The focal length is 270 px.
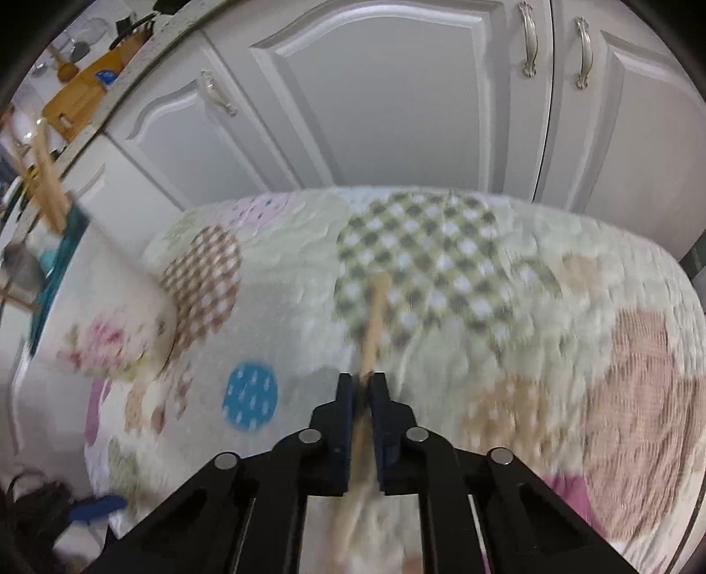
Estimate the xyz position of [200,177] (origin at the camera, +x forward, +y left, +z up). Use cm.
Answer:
(52.1, 37.7, 33.0)

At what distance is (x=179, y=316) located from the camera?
192 mm

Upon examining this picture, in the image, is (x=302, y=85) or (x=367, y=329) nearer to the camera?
(x=367, y=329)

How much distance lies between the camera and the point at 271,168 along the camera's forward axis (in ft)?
1.529

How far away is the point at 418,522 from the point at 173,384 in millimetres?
185

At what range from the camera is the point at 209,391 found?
6.06 inches

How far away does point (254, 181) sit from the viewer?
0.515 m

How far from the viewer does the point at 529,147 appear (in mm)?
277

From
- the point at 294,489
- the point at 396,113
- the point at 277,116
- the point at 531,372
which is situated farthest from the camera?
the point at 277,116

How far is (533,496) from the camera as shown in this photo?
0.049m

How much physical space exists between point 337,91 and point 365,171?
0.164 metres

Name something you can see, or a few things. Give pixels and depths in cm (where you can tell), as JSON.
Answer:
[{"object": "wooden chopstick", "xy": [375, 318], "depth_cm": 13.9}, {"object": "bowl", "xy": [105, 309]}]

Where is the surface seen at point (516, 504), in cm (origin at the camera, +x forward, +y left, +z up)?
(4.6, -4.0, -4.8)

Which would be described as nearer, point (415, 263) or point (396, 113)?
point (415, 263)

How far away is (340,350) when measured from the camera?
13.9cm

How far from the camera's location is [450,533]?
0.042 meters

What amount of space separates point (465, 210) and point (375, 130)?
0.292 m

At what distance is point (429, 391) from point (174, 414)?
6.84 inches
